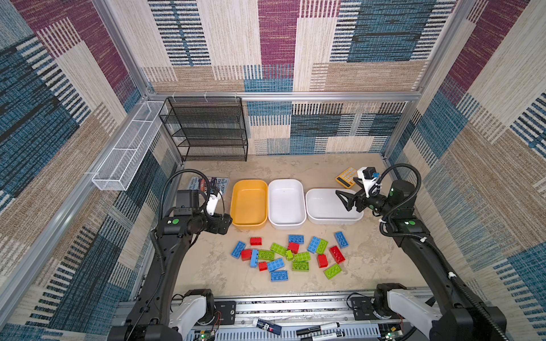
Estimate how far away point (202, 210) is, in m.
0.670
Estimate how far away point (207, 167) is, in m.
1.194
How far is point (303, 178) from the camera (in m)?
1.122
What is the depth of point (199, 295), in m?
0.643
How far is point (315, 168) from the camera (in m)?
1.188
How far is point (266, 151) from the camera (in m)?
1.259
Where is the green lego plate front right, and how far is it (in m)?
(333, 270), 0.830 m
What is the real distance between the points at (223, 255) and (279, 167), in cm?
53.8
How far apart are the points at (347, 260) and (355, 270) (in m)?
0.046
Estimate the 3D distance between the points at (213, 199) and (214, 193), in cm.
2.7
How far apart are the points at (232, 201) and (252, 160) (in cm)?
34.0
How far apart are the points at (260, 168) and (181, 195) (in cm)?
63.0
